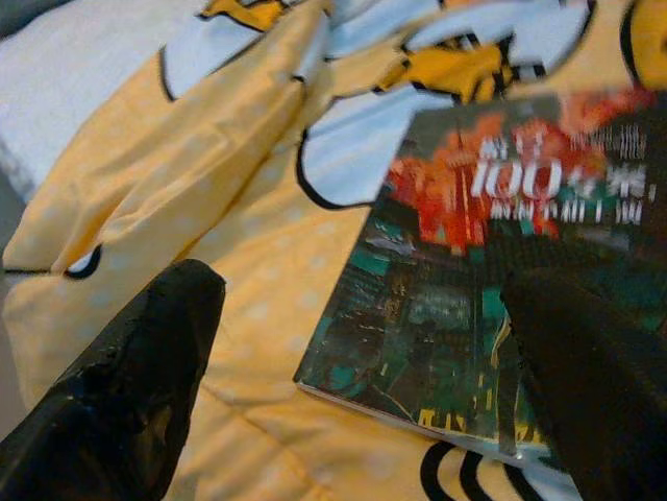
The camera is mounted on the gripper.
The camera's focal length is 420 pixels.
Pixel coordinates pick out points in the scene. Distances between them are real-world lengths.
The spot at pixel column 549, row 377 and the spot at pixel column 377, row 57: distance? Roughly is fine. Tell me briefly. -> approx 32 cm
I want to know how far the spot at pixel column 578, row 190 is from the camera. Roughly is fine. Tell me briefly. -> Roughly 20 cm from the viewpoint.
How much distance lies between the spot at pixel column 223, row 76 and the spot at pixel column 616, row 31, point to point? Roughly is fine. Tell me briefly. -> Straight line: 28 cm.
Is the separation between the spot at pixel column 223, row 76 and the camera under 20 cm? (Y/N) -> N
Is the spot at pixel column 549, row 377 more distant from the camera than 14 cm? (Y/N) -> N
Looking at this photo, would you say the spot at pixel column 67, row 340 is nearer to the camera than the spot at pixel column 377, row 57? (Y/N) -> Y
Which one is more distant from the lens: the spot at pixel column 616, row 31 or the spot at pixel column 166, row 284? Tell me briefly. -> Farther: the spot at pixel column 616, row 31
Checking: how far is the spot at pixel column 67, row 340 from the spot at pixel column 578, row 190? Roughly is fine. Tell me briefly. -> About 30 cm apart.
